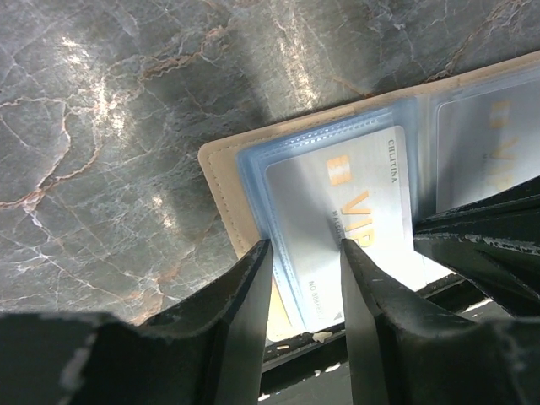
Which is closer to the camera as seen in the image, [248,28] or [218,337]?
[218,337]

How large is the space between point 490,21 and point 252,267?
0.125 m

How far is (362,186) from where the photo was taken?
0.464 feet

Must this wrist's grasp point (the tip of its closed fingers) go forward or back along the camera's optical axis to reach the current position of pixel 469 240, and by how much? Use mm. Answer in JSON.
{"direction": "back", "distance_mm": 22}

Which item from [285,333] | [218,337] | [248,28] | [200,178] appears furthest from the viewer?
[285,333]

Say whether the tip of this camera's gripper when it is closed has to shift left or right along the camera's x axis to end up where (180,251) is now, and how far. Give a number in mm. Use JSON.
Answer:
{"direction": "left", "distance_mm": 50}

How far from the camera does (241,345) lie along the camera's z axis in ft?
0.267

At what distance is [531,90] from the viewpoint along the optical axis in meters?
0.135

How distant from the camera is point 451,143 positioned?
14.0 centimetres

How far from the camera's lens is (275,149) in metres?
0.131

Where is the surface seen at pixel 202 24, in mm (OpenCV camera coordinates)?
(-20, -54, 115)

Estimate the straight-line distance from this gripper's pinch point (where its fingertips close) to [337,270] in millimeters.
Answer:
21

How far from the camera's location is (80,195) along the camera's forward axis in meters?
0.133

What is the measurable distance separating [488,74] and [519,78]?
0.013 meters

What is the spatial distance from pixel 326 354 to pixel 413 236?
0.092 metres

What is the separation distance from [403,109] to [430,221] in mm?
50

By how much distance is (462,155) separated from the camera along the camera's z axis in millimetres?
144

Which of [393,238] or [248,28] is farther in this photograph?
[393,238]

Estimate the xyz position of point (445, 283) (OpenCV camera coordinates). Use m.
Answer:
(0.101, 0.046, 0.198)

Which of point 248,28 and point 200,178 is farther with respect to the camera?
point 200,178

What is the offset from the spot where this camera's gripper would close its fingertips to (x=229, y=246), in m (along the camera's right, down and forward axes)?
(-0.031, -0.001, 0.005)

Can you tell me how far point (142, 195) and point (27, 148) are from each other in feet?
0.119

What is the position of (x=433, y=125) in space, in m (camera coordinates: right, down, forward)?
(0.063, -0.030, 0.135)

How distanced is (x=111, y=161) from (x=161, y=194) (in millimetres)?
20

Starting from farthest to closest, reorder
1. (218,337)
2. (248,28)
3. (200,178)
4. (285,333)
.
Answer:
(285,333)
(200,178)
(248,28)
(218,337)

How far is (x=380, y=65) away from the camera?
0.424 feet

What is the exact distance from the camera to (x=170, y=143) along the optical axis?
13.0 cm
